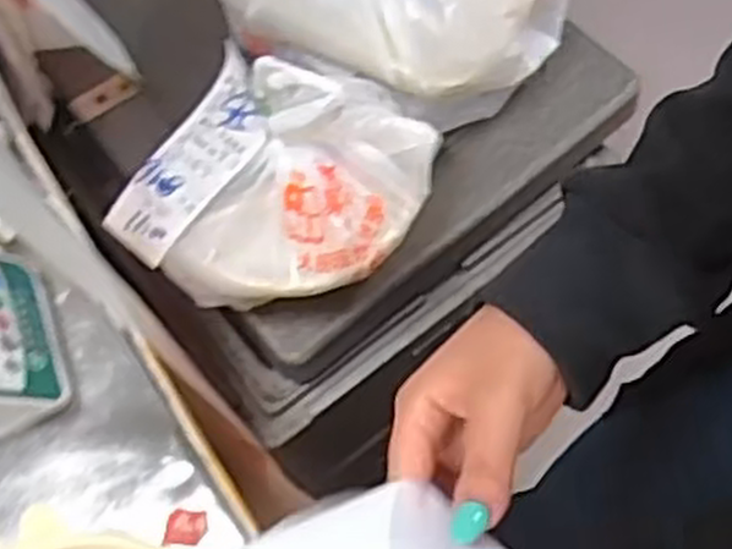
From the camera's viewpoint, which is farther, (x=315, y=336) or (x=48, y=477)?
(x=315, y=336)

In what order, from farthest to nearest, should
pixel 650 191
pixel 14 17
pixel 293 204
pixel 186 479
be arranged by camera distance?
pixel 14 17
pixel 293 204
pixel 186 479
pixel 650 191

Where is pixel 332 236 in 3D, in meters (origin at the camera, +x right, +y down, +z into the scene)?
(-0.022, -0.026, 0.651)

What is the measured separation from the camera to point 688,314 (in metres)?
0.41

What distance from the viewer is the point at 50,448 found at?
575 millimetres

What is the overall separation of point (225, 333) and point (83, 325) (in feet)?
0.56

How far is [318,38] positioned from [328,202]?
0.458 feet

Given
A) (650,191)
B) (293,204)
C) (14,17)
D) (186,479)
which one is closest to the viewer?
(650,191)

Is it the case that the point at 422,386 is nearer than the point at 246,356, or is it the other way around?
the point at 422,386

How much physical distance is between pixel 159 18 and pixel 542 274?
0.52 metres

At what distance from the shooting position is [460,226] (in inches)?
28.65

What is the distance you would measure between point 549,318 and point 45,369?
30.6cm

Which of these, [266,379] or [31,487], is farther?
[266,379]

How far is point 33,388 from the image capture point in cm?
55.5

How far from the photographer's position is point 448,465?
419 millimetres

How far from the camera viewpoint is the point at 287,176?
0.67 m

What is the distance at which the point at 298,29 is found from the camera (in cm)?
71.6

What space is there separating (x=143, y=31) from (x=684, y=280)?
0.56 m

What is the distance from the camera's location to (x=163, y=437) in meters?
0.57

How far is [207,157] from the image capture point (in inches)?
26.28

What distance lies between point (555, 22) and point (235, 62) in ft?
0.83

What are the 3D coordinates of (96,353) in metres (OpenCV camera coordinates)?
(-0.157, 0.045, 0.596)

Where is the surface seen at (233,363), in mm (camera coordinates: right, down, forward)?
(-98, 65, 753)
